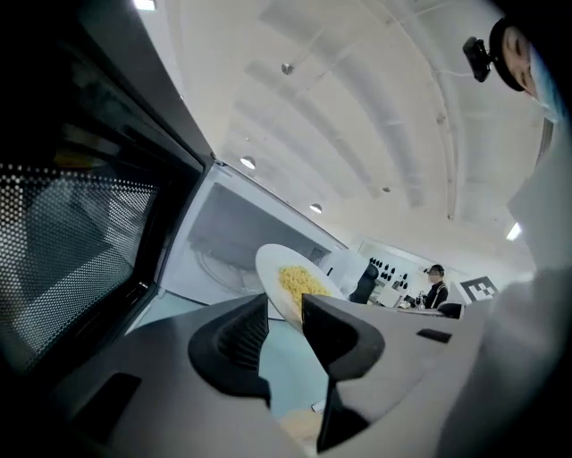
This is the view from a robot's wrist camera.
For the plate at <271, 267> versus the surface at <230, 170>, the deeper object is the surface at <230, 170>.
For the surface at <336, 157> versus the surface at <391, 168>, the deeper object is the surface at <336, 157>.
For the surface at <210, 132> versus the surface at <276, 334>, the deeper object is the surface at <210, 132>.
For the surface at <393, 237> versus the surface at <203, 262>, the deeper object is the surface at <393, 237>.
